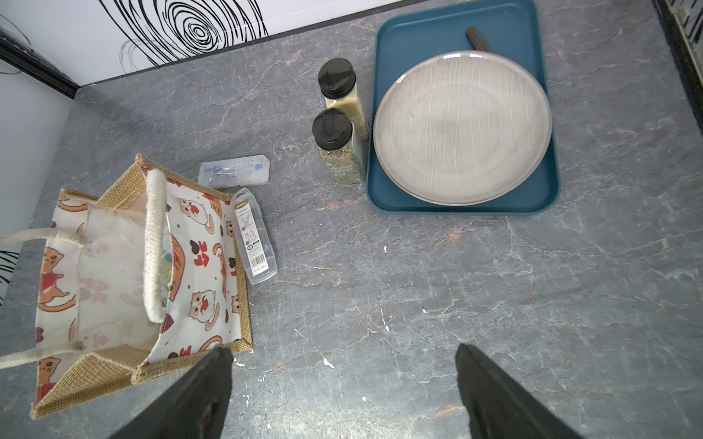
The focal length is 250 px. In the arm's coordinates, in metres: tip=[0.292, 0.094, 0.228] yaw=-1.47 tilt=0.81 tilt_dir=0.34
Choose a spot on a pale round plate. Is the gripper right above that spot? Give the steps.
Pale round plate: at (462, 124)
Where the gripper would land: (389, 323)
Error right in the image ≈ 0.108 m
Error up in the image ≈ 0.231 m
Image right, in the arm's axes = (cos(yaw), sin(yaw)) = (cos(-1.47), sin(-1.47)) = (0.101, -0.995)
Image up, in the arm's axes = (-sin(yaw), cos(yaw)) = (0.995, 0.101)
Move = error right × image right + error up × image up = 0.108 × (0.101, -0.995) + 0.231 × (0.995, 0.101) = (0.241, -0.084) m
Goal = tip + move = (0.292, 0.094) + (0.241, -0.084) = (0.533, 0.010) m
Distance to move = √(0.241² + (-0.084)²) = 0.255 m
Lined up (within 0.02 m)? 0.255 ≥ 0.02, so no
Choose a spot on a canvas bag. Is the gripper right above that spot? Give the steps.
Canvas bag: at (115, 244)
Where the gripper would land: (389, 323)
Error right in the image ≈ -0.353 m
Error up in the image ≈ 0.088 m
Image right, in the arm's axes = (cos(yaw), sin(yaw)) = (cos(-1.47), sin(-1.47)) = (0.101, -0.995)
Image up, in the arm's axes = (-sin(yaw), cos(yaw)) = (0.995, 0.101)
Move = error right × image right + error up × image up = -0.353 × (0.101, -0.995) + 0.088 × (0.995, 0.101) = (0.052, 0.360) m
Goal = tip + move = (0.292, 0.094) + (0.052, 0.360) = (0.344, 0.454) m
Distance to move = √(0.052² + 0.360²) = 0.364 m
Lined up (within 0.02 m)? 0.364 ≥ 0.02, so no
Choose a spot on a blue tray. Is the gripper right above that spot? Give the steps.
Blue tray: at (418, 35)
Where the gripper would land: (389, 323)
Error right in the image ≈ 0.066 m
Error up in the image ≈ 0.390 m
Image right, in the arm's axes = (cos(yaw), sin(yaw)) = (cos(-1.47), sin(-1.47)) = (0.101, -0.995)
Image up, in the arm's axes = (-sin(yaw), cos(yaw)) = (0.995, 0.101)
Move = error right × image right + error up × image up = 0.066 × (0.101, -0.995) + 0.390 × (0.995, 0.101) = (0.395, -0.026) m
Goal = tip + move = (0.292, 0.094) + (0.395, -0.026) = (0.687, 0.068) m
Distance to move = √(0.395² + (-0.026)²) = 0.396 m
Lined up (within 0.02 m)? 0.396 ≥ 0.02, so no
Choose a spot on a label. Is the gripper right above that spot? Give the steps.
Label: at (242, 209)
Where the gripper would land: (389, 323)
Error right in the image ≈ -0.217 m
Error up in the image ≈ 0.151 m
Image right, in the arm's axes = (cos(yaw), sin(yaw)) = (cos(-1.47), sin(-1.47)) = (0.101, -0.995)
Image up, in the arm's axes = (-sin(yaw), cos(yaw)) = (0.995, 0.101)
Move = error right × image right + error up × image up = -0.217 × (0.101, -0.995) + 0.151 × (0.995, 0.101) = (0.128, 0.231) m
Goal = tip + move = (0.292, 0.094) + (0.128, 0.231) = (0.420, 0.325) m
Distance to move = √(0.128² + 0.231²) = 0.264 m
Lined up (within 0.02 m)? 0.264 ≥ 0.02, so no
